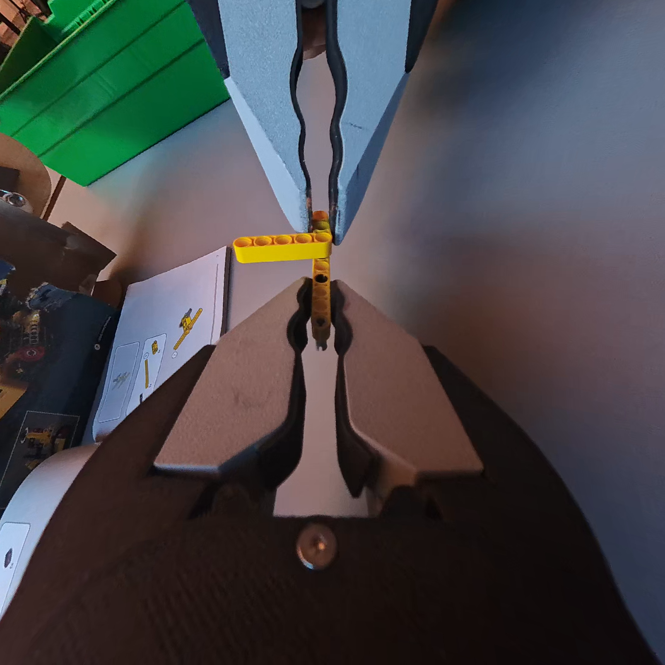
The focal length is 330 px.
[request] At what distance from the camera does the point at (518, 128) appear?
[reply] Around 172 millimeters.
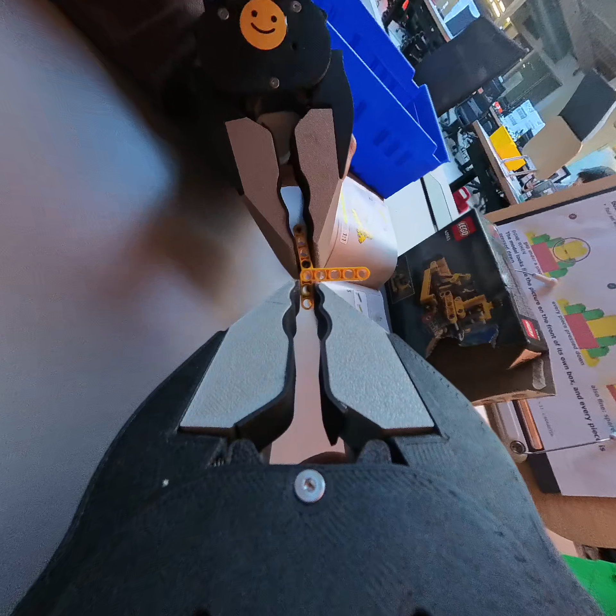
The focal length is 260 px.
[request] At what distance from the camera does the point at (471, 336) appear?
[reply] Around 227 millimeters.
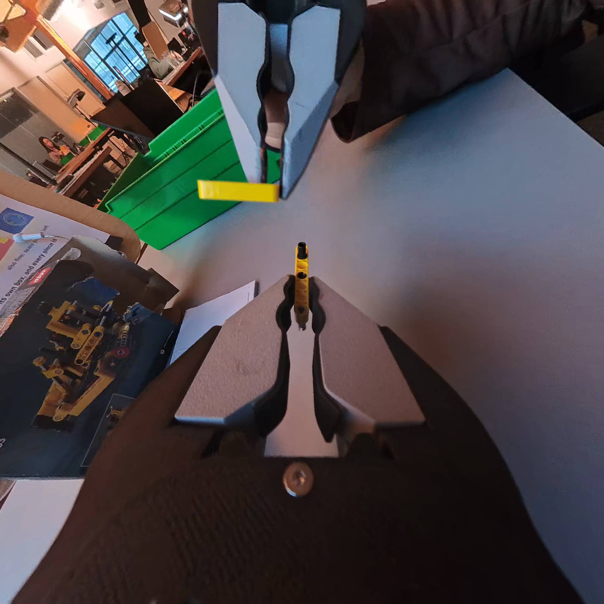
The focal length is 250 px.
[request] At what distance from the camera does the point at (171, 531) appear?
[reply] Around 43 millimeters.
